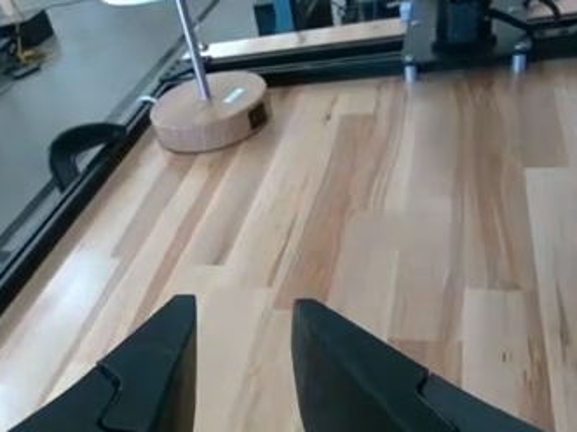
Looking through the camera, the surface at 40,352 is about sixteen inches away.
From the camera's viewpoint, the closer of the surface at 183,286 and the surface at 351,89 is the surface at 183,286.
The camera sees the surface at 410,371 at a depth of three inches.
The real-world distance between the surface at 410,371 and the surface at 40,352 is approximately sixteen inches.
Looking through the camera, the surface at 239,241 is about nineteen inches away.
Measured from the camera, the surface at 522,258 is sixteen inches away.
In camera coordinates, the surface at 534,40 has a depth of twenty-five inches.
